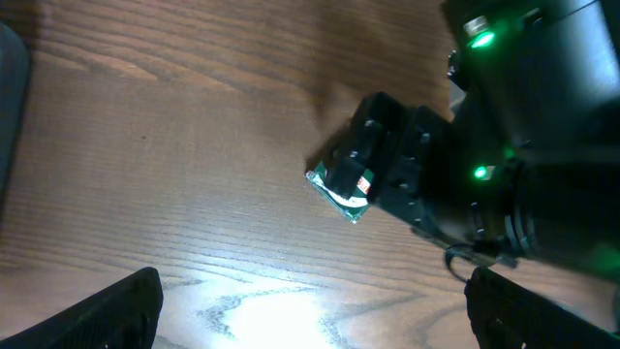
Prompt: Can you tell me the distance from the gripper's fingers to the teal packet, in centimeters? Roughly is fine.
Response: My estimate: 20 cm.

